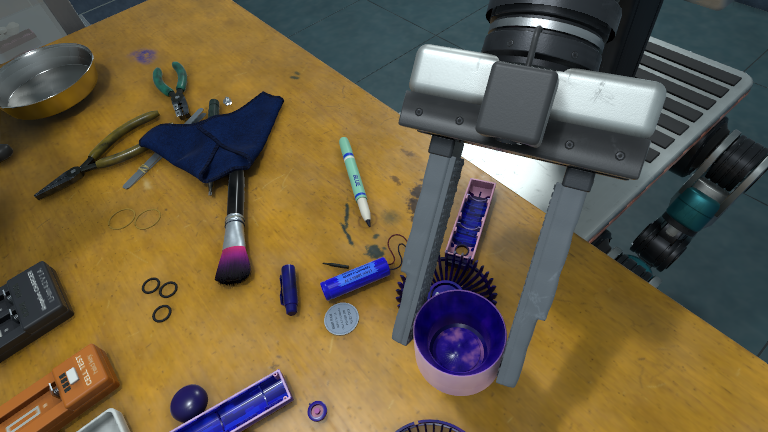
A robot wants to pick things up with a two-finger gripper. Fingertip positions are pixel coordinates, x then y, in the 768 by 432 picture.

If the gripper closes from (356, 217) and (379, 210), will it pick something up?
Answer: No

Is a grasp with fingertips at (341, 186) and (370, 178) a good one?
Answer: Yes

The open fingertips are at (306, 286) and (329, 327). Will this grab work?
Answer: No

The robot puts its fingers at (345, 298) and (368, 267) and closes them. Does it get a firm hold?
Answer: No

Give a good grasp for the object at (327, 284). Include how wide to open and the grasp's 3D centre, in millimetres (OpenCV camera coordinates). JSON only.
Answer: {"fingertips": [[350, 267], [364, 299]], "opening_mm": 38, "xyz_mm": [-25, 63, 438]}

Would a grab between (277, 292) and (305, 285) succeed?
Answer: Yes

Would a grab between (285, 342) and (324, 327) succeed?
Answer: No

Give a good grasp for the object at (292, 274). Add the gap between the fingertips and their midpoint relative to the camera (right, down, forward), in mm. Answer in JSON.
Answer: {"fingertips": [[274, 296], [309, 288]], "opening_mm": 34, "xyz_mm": [-88, 72, 441]}

